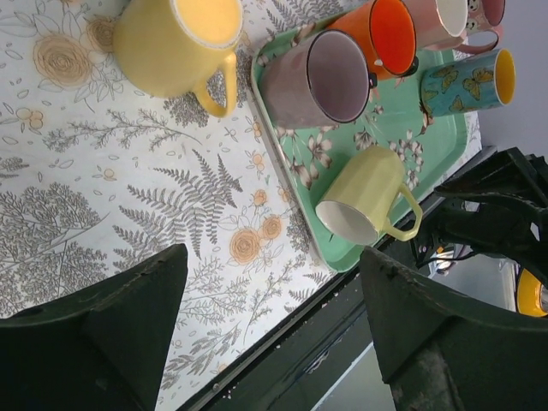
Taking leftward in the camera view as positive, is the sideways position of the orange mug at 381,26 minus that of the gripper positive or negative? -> Negative
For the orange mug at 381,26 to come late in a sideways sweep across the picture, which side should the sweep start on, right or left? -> Left
